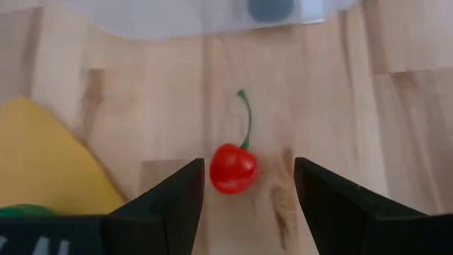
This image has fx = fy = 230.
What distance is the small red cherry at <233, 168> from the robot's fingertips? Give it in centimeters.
About 0.9 cm.

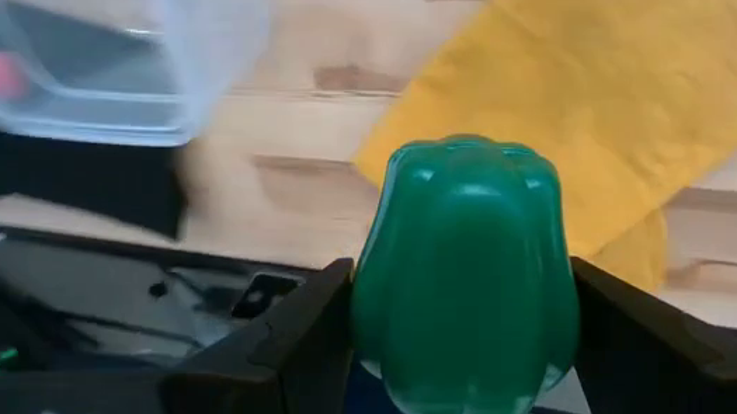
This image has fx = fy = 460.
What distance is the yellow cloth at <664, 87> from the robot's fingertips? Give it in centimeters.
About 13.5 cm.

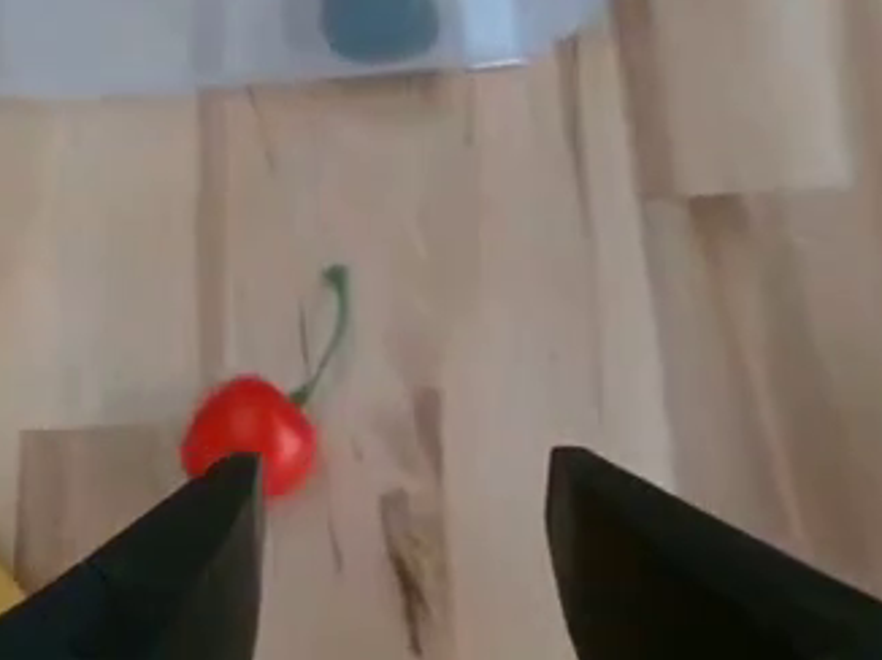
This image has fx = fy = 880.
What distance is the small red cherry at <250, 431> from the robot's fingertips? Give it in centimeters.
About 5.7 cm.

